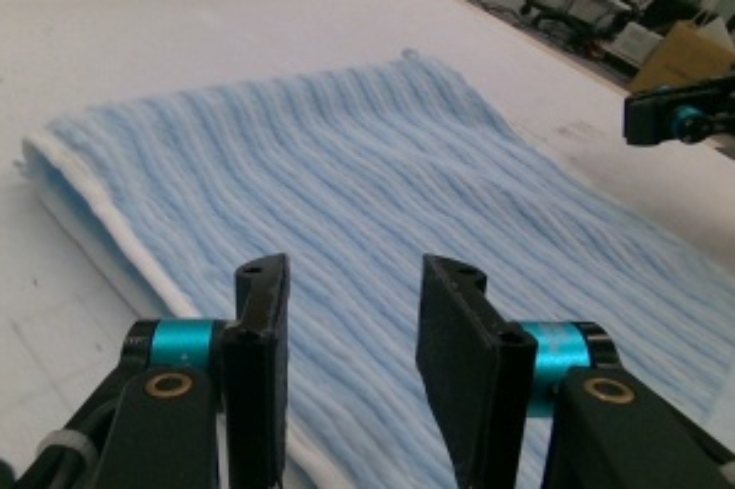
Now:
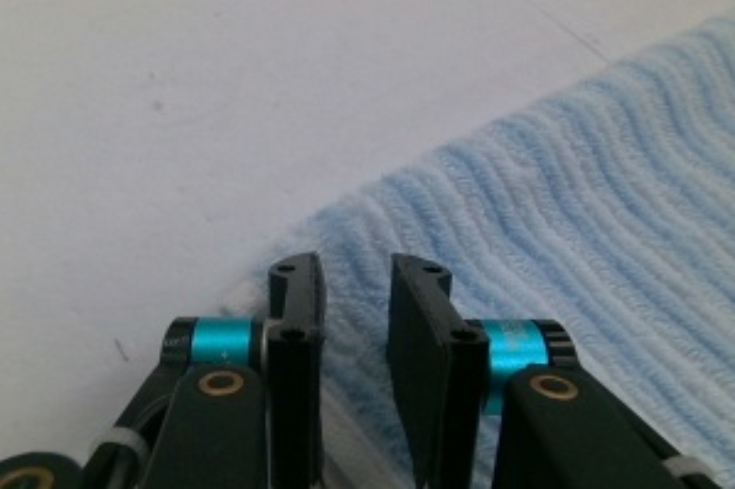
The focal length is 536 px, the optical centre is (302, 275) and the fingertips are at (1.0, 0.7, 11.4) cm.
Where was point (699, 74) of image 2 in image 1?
[340, 88]
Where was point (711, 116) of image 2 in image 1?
[347, 111]
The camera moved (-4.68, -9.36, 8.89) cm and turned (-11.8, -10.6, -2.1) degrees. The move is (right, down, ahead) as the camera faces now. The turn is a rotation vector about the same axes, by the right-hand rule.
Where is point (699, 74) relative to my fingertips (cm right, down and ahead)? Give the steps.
Same point in image 1: (340, 88)
Lens distortion: small
Without the rotation = (340, 88) rotated by (11.8, 10.6, 2.1) degrees = (462, -53)
Shift in x = 462 − 699 = -237 px
Pixels from centre = 462 − 302 = 160 px
Depth = (focal length × move right − pixels from centre × move ahead) / shift = (536 × (-4.68) − 160 × 8.89) / (-237) = (-2508.48 − 1422.4) / (-237) = -3930.88 / (-237) = 16.6 cm
Right of the camera = (x − centre x) × depth / focal length = (699 − 302) × 16.6 / 536 = 12.3 cm
Down from the camera = (y − centre y) × depth / focal length = (74 − 275) × 16.6 / 536 = -6.2 cm
Offset = (right, down, depth) − fingertips = (12.3, -6.2, 16.6) − (1.0, 0.7, 11.4) = (11.3, -6.9, 5.2) cm
Between the fingers? no
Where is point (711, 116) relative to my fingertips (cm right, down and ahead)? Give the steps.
Same point in image 1: (347, 111)
Lens distortion: small
Without the rotation = (347, 111) rotated by (11.8, 10.6, 2.1) degrees = (468, -25)
Shift in x = 468 − 711 = -243 px
Pixels from centre = 468 − 302 = 166 px
Depth = (focal length × move right − pixels from centre × move ahead) / shift = (536 × (-4.68) − 166 × 8.89) / (-243) = (-2508.48 − 1475.74) / (-243) = -3984.22 / (-243) = 16.4 cm
Right of the camera ≈ 12.7 cm
Down from the camera ≈ -4.9 cm
Offset = (right, down, depth) − fingertips = (12.7, -4.9, 16.4) − (1.0, 0.7, 11.4) = (11.7, -5.6, 5.0) cm
Between the fingers? no
